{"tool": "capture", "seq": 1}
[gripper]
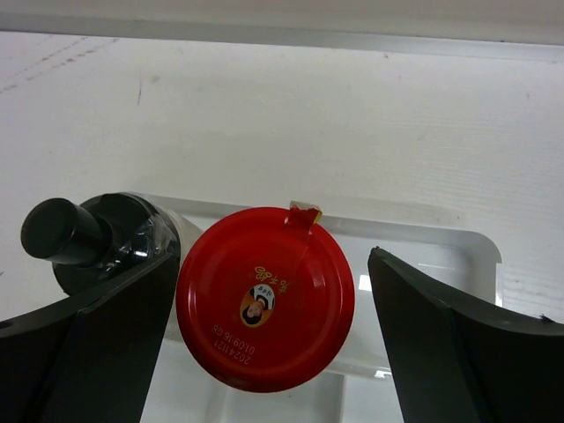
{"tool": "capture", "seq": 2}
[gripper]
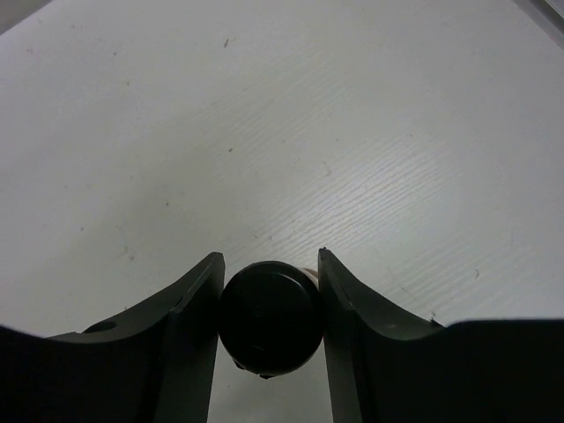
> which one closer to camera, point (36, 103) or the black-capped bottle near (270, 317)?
the black-capped bottle near (270, 317)
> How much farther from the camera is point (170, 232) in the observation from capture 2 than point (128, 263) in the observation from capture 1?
9.2 cm
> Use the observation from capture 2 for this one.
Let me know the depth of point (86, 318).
~24.7 cm
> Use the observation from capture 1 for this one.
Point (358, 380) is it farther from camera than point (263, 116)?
no
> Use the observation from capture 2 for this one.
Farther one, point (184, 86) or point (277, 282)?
point (184, 86)
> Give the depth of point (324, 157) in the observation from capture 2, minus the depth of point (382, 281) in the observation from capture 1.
11.7 cm
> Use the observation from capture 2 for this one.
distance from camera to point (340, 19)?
~26.5 cm
